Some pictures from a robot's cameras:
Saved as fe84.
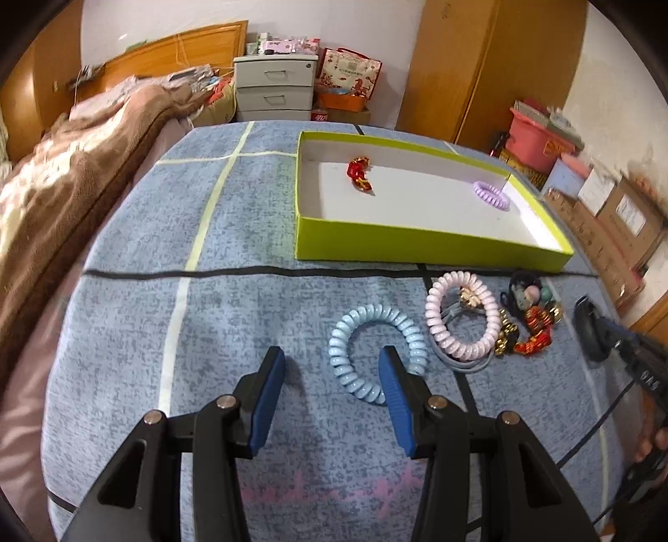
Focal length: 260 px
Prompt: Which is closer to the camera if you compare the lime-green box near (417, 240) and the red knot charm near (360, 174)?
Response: the lime-green box

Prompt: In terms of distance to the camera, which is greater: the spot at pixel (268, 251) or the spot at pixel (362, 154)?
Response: the spot at pixel (362, 154)

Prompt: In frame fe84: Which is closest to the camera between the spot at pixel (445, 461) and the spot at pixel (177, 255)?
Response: the spot at pixel (445, 461)

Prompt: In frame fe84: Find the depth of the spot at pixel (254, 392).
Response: about 8.2 cm

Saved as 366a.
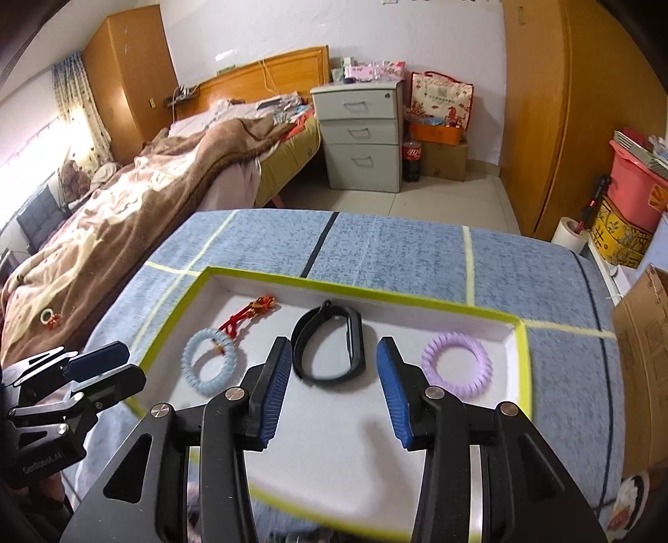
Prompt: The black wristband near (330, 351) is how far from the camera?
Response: about 18.8 cm

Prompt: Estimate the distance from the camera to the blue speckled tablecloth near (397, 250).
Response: about 24.8 cm

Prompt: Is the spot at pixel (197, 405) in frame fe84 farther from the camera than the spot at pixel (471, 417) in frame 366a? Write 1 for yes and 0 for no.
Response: 1

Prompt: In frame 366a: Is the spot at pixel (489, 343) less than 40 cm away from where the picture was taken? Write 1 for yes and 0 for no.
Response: 1

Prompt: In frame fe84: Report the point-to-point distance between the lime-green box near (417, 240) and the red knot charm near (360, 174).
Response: about 10.2 cm

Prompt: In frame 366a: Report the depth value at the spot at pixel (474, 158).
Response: about 133.1 cm

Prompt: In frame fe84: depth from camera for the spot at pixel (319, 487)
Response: about 8.8 cm

